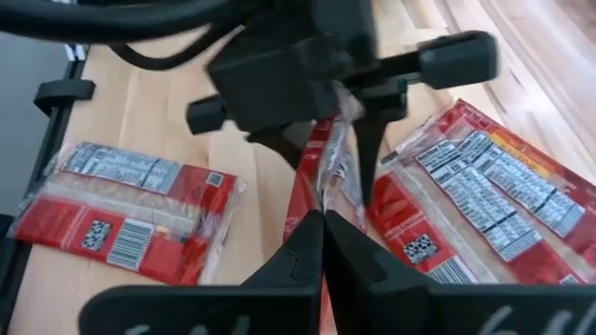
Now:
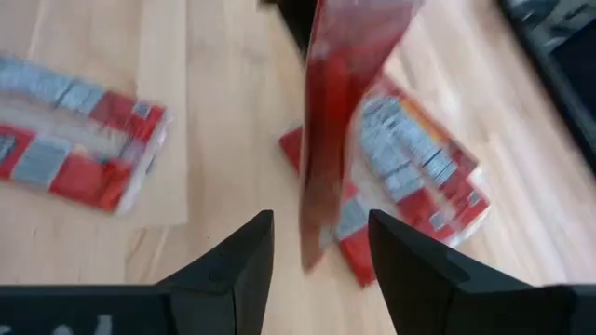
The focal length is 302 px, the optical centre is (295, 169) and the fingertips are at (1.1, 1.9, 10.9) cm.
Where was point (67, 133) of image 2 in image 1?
[151, 214]
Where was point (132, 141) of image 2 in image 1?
[207, 215]
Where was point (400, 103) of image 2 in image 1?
[491, 137]
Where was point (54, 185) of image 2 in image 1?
[142, 267]
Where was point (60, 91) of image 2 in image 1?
[143, 174]
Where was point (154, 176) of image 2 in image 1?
[230, 247]
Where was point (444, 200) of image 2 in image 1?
[574, 254]
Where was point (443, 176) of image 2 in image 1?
[567, 222]
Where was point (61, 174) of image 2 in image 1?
[147, 256]
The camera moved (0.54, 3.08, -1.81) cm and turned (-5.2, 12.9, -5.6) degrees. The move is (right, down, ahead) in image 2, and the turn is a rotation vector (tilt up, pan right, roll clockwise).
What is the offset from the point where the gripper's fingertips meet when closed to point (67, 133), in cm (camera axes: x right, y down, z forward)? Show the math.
In image 1: (151, 214)
Lens distortion: small
Without the rotation = (151, 214) rotated by (5.2, -12.9, 5.6) degrees = (54, 171)
Disparity in y = 171 − 133 = 38 px
Pixels from centre = 171 − 169 = 2 px
Depth = (focal length × move down − pixels from centre × move ahead) / disparity = (302 × 3.08 − 2 × (-1.81)) / 38 = (930.16 − (-3.62)) / 38 = 933.78 / 38 = 24.6 cm
Right of the camera ≈ -18.8 cm
Down from the camera ≈ -3.0 cm
Offset = (right, down, depth) − fingertips = (-18.8, -3.0, 24.6) − (1.1, 1.9, 10.9) = (-19.9, -4.9, 13.7) cm
Between the fingers? no
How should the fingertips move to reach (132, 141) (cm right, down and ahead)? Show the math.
In image 1: (207, 215)
Lens distortion: small
Without the rotation = (207, 215) rotated by (5.2, -12.9, 5.6) degrees = (125, 177)
Disparity in y = 177 − 141 = 36 px
Pixels from centre = 177 − 169 = 8 px
Depth = (focal length × move down − pixels from centre × move ahead) / disparity = (302 × 3.08 − 8 × (-1.81)) / 36 = (930.16 − (-14.48)) / 36 = 944.64 / 36 = 26.2 cm
Right of the camera ≈ -14.3 cm
Down from the camera ≈ -2.4 cm
Offset = (right, down, depth) − fingertips = (-14.3, -2.4, 26.2) − (1.1, 1.9, 10.9) = (-15.4, -4.3, 15.3) cm
Between the fingers? no
